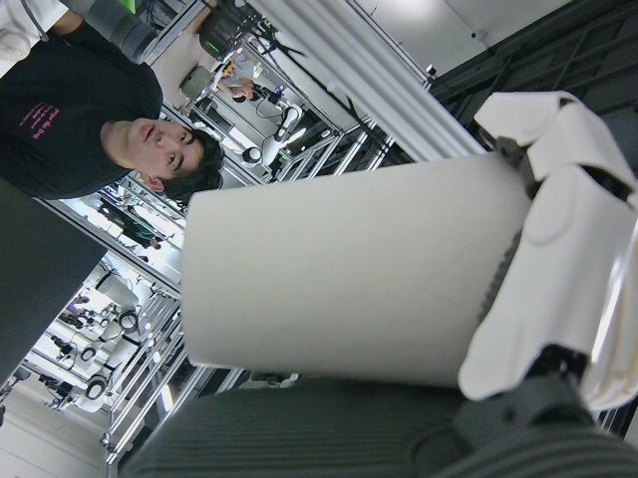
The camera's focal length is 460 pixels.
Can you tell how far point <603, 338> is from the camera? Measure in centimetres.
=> 9.0
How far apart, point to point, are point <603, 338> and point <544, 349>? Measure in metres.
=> 0.014
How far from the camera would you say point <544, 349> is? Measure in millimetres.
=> 86
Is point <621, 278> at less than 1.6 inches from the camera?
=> no
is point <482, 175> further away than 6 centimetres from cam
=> yes
